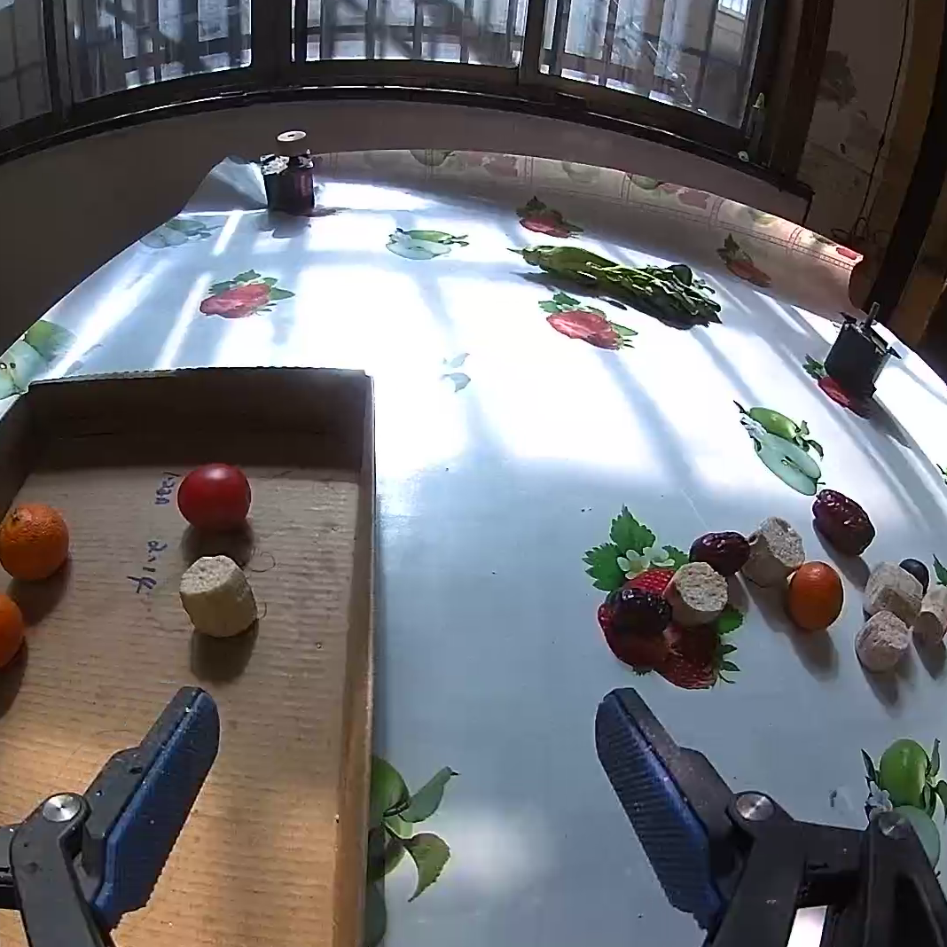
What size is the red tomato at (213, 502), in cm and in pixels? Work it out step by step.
Actual span ~ 3.0 cm
Edge pixels: (213, 463), (213, 535)
Span in the image = 535 - 463 = 72 px
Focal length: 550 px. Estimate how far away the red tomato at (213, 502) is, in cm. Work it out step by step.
Depth = focal length * actual span / span in the image = 550 * 3.0 / 72 = 22.9 cm
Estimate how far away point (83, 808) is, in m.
0.068
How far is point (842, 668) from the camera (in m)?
0.199
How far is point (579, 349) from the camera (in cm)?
35.0
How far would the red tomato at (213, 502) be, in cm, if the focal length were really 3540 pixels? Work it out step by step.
Depth = focal length * actual span / span in the image = 3540 * 3.0 / 72 = 147.5 cm
